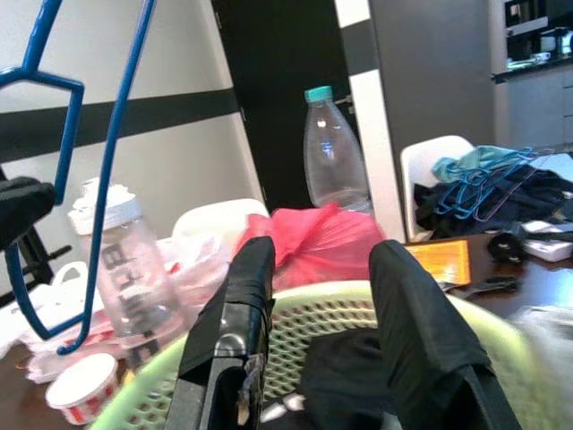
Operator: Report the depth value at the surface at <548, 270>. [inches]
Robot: ~15.7 inches
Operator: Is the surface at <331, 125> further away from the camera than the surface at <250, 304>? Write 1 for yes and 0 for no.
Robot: 1
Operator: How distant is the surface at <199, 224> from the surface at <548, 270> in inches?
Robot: ~27.3 inches
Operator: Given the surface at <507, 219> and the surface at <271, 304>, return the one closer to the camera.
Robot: the surface at <271, 304>
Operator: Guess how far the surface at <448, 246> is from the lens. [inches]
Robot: ~19.7 inches
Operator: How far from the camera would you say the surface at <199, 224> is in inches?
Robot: ~34.4 inches
